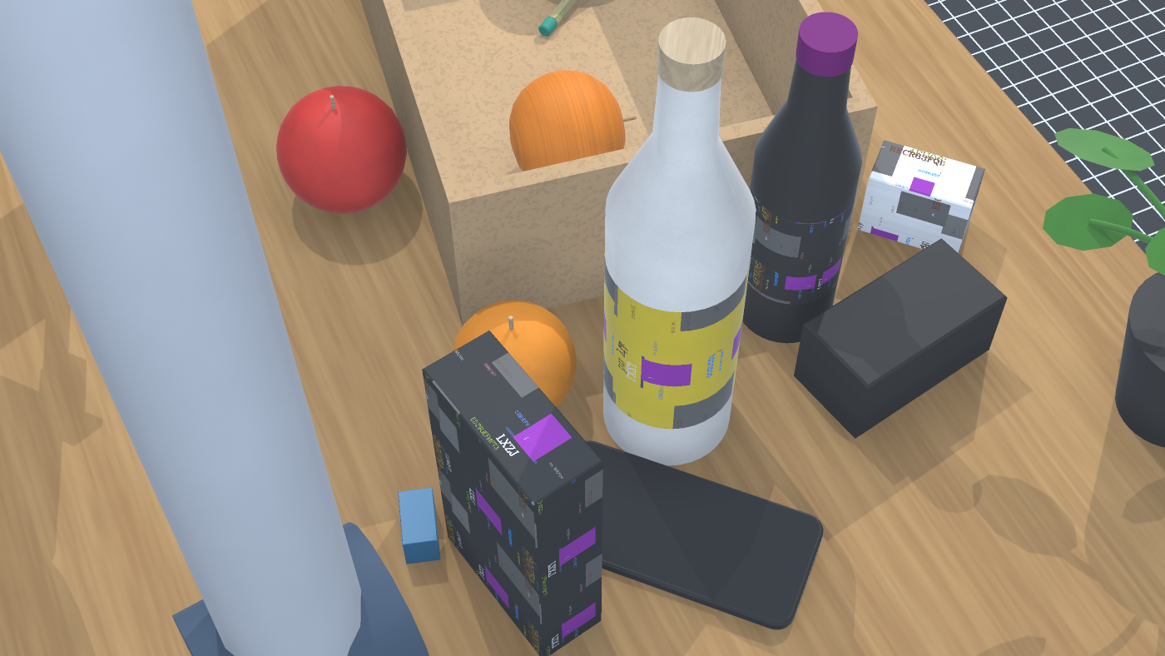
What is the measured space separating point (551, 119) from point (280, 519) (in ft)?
1.420

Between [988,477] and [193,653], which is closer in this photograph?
[193,653]

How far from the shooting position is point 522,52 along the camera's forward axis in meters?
1.115

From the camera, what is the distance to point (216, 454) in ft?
1.842

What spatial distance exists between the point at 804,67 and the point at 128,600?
18.44 inches

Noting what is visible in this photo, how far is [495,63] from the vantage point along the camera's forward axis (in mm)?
1109

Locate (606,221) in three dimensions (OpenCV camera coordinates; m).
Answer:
(0.012, -0.054, 0.787)

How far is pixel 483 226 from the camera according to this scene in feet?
2.960

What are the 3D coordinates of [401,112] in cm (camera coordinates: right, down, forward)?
(-12.1, -14.3, 103.9)

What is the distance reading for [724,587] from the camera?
33.82 inches

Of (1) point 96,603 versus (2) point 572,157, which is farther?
(2) point 572,157

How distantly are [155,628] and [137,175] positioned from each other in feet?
1.529

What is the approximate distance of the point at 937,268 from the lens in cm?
93.0

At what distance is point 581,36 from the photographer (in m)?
1.125

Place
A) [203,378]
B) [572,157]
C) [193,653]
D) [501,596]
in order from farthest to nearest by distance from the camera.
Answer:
[572,157] > [501,596] > [193,653] > [203,378]

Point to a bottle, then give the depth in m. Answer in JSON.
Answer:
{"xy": [804, 186], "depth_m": 0.852}

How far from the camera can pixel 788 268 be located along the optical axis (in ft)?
2.979

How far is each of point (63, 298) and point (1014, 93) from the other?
1332mm
